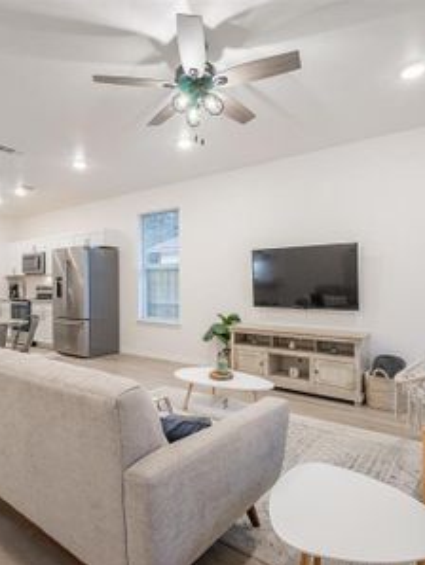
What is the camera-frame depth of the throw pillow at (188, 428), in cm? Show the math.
Opposite edges: (165, 436), (210, 418)
Real size parallel to the image plane ~ 21.0 cm
Apparent size = sqrt((210 - 165)**2 + (436 - 418)**2) = 48 px
Focal length ~ 370 px
Distance from the camera = focal length * real size / apparent size = 370 * 21.0 / 48 = 161.9 cm
